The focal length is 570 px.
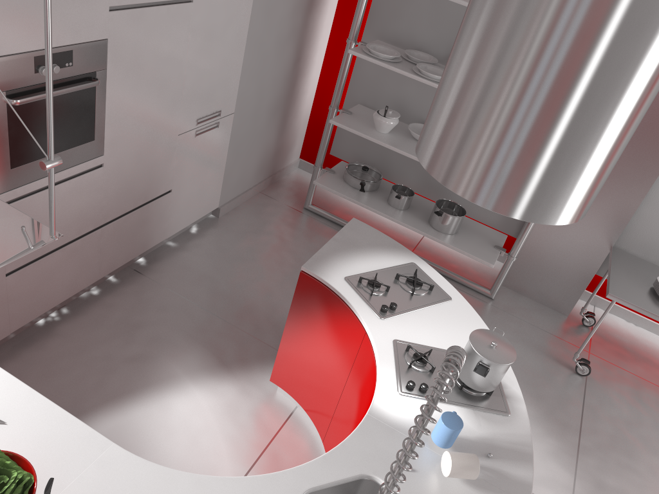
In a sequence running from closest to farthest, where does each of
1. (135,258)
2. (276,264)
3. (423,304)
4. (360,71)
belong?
(423,304) < (135,258) < (276,264) < (360,71)

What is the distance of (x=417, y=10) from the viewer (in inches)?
161

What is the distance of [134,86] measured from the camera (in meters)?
2.89

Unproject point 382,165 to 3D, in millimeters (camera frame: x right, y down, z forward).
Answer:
(438, -671, 4705)

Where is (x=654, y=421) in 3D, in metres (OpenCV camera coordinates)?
(2.12, 1.14, 3.72)

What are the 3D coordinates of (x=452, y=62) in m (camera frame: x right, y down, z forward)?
(0.39, -0.59, 1.83)

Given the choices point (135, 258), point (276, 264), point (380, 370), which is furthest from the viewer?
point (276, 264)

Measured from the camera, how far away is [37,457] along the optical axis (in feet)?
5.23

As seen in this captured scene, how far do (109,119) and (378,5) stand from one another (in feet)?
7.50

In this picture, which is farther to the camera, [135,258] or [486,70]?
[135,258]

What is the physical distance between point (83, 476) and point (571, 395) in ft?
10.3

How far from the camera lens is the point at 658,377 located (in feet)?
13.5

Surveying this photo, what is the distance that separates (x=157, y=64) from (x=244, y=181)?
5.35ft

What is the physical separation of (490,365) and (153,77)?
2.20 meters

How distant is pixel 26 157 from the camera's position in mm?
2481

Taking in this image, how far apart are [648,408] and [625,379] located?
251 mm

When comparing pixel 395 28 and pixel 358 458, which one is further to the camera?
pixel 395 28

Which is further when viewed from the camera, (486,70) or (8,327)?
(8,327)

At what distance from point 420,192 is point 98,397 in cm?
289

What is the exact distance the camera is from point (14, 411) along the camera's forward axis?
5.54 ft

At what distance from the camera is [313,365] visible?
2.81 metres

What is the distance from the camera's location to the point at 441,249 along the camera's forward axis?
4834 millimetres

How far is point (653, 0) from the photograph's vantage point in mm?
1443
